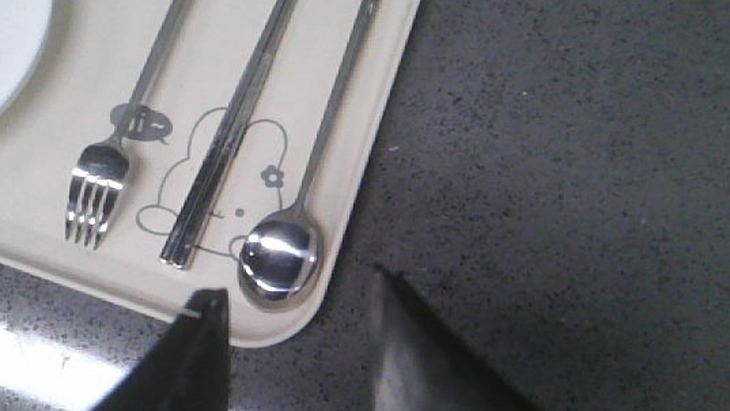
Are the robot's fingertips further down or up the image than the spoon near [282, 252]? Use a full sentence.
The robot's fingertips are further down in the image.
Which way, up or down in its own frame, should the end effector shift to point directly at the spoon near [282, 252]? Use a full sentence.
To aim directly at the spoon near [282, 252], the end effector must shift, in its own frame, down.
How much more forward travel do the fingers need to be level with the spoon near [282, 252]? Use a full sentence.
Along the tool axis, the spoon near [282, 252] sits beyond the tool tip by 172 mm.
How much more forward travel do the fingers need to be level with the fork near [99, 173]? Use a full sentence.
Along the tool axis, the fork near [99, 173] sits beyond the tool tip by 190 mm.
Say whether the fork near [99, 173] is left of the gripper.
yes
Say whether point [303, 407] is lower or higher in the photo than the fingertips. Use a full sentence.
Point [303, 407] is lower in the photo.
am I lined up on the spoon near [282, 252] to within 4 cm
no
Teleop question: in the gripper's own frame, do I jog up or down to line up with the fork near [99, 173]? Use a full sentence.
In the tool frame, pointing straight at the fork near [99, 173] requires the gripper to move down.
